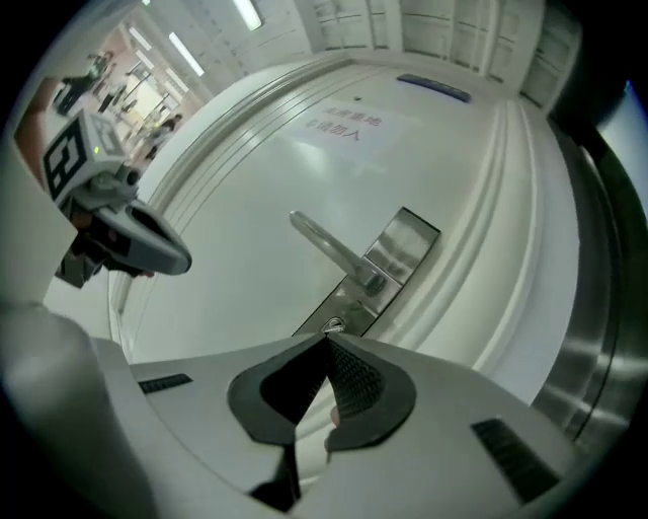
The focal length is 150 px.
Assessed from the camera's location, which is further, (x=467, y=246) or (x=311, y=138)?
(x=311, y=138)

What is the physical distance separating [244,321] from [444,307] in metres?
0.287

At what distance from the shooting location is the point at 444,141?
230 mm

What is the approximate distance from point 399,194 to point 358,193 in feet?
0.219

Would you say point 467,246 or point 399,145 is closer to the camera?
point 467,246

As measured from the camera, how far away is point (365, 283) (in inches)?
5.63

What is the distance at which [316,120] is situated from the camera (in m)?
0.331

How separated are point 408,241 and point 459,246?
2.64 inches

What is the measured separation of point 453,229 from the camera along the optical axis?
0.616 ft

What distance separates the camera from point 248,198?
0.301 m

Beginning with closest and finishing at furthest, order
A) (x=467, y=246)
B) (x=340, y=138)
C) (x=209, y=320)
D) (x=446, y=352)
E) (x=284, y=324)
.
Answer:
(x=446, y=352)
(x=467, y=246)
(x=284, y=324)
(x=209, y=320)
(x=340, y=138)

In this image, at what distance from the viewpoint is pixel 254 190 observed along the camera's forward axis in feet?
0.996

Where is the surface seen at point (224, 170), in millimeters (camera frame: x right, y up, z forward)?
(-295, 253, 362)

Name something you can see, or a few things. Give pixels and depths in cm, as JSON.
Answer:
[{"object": "handle", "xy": [330, 247], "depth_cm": 15.7}, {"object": "keyhole", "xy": [332, 326], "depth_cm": 18.8}]

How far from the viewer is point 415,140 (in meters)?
0.246

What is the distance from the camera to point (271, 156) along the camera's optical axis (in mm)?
324

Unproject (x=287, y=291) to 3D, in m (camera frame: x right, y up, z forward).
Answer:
(-0.059, -0.051, 0.227)

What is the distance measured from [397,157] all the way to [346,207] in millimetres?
147
